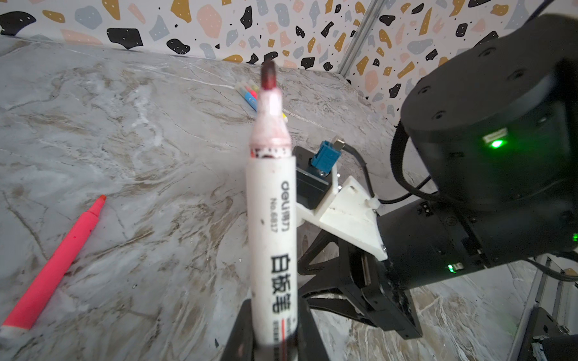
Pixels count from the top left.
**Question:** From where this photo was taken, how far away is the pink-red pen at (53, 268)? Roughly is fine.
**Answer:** 17 cm

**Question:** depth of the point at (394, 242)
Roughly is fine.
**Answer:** 17 cm

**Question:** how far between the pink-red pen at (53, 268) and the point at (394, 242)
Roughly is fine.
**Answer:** 28 cm

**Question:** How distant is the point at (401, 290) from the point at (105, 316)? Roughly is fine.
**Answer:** 24 cm

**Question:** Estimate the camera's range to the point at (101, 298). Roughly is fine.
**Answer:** 18 cm

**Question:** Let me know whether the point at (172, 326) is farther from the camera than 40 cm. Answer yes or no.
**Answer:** no

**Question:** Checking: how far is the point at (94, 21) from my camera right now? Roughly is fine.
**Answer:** 39 cm

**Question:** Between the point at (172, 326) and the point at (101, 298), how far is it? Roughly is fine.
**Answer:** 7 cm

